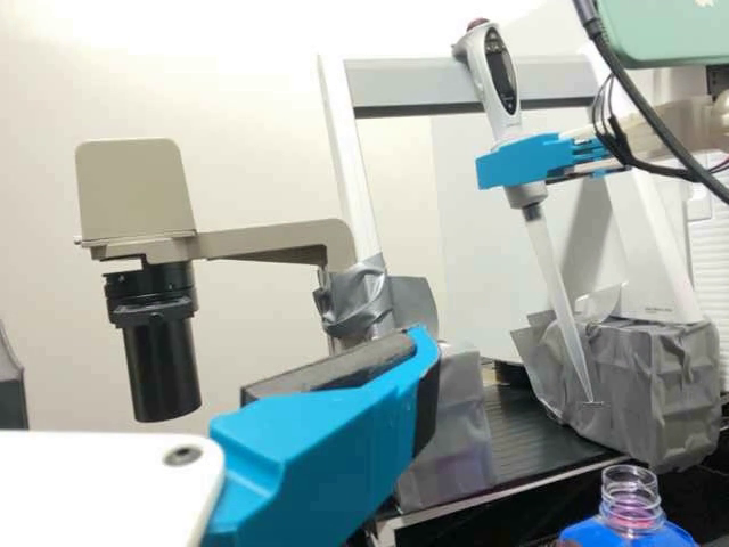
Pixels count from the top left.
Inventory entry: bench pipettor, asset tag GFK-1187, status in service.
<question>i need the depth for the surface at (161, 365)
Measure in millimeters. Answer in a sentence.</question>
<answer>The distance from the camera to the surface at (161, 365) is 352 mm.</answer>
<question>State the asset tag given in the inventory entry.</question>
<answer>GFK-1187</answer>
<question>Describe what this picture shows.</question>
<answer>A lab setup in which a blue gripper holds an electronic pipette above a clear-necked bottle, with a beige and black microscope-like device and blocks wrapped in grey tape nearby.</answer>
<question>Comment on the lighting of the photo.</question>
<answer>Bright, with an overexposed patch at lower left</answer>
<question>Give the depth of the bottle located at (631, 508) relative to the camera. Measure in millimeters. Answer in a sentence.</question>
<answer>Relative to the camera, the bottle located at (631, 508) sits at a depth of 342 mm.</answer>
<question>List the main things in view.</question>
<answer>Pipette, microscope-like device, blue grippers, duct-taped blocks, bottle</answer>
